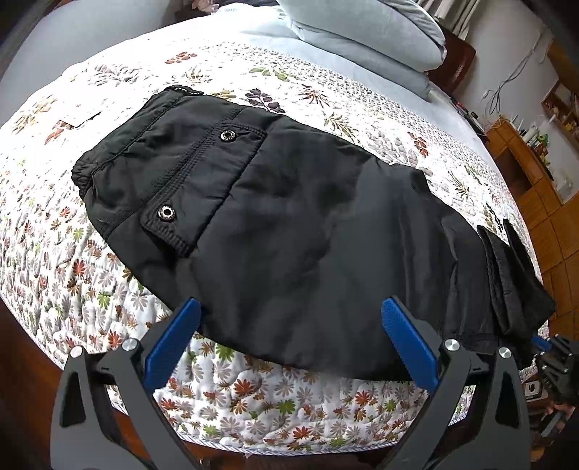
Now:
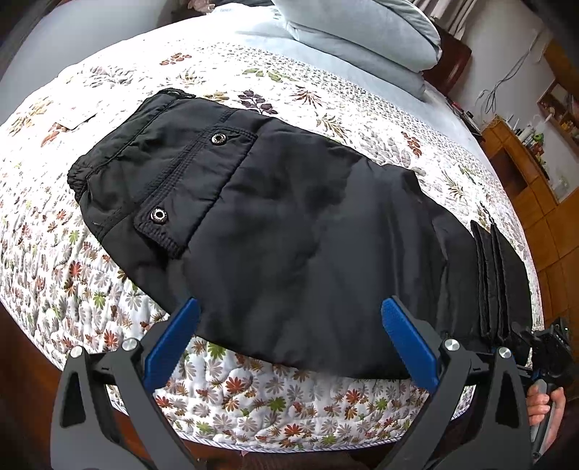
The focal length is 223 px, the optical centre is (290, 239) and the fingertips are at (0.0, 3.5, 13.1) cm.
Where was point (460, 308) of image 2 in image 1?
[469, 308]
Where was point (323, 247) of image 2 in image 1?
[333, 246]
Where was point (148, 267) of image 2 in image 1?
[155, 266]
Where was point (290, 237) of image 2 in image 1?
[300, 235]
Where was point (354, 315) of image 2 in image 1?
[366, 314]
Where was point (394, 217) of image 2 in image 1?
[405, 216]
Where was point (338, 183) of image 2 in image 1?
[349, 181]
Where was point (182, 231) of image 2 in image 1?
[190, 230]
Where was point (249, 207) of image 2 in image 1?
[259, 205]
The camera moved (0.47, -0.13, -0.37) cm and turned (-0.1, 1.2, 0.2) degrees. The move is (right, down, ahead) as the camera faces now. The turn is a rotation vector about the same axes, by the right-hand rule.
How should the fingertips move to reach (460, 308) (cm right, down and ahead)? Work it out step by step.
In image 1: (469, 308)
Lens distortion: too large to triangulate
Depth ≈ 18.8 cm
Right of the camera ≈ 19.1 cm
Down from the camera ≈ 7.9 cm
From the fingertips = (right, down, depth) - fingertips = (19.1, 7.9, 18.8) - (0.0, 3.5, 13.1) = (19.1, 4.4, 5.7) cm
Between the fingers? no
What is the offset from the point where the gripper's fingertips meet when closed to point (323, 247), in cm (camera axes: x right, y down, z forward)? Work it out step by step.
In image 1: (333, 246)
Lens distortion: small
With the camera's turn undone = (333, 246) rotated by (0.1, -1.2, -0.2) degrees = (328, 245)
Disparity in x = 328 - 323 = 5 px, too small to triangulate
Depth ≈ 17.9 cm
Right of the camera = (x - centre x) * depth / focal length = (323 - 290) * 17.9 / 223 = 2.6 cm
Down from the camera = (y - centre y) * depth / focal length = (247 - 239) * 17.9 / 223 = 0.6 cm
From the fingertips = (right, down, depth) - fingertips = (2.6, 0.6, 17.9) - (0.0, 3.5, 13.1) = (2.6, -2.9, 4.8) cm
Between the fingers? no
